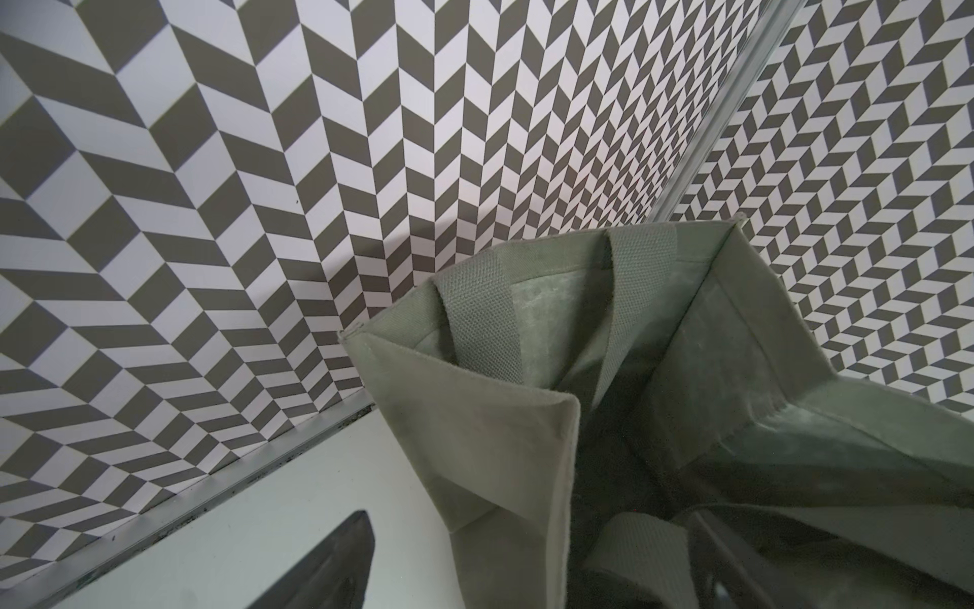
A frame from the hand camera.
Operator: The canvas bag near x=637, y=333 — left of the gripper or not? Answer yes or no.
Robot: No
Operator: how far do the fingers have to go forward to get to the canvas bag near x=637, y=333
In cm, please. Answer in a sentence.
Robot: Looking down the gripper's axis, the fingertips are behind the canvas bag near x=637, y=333 by 17.1 cm.
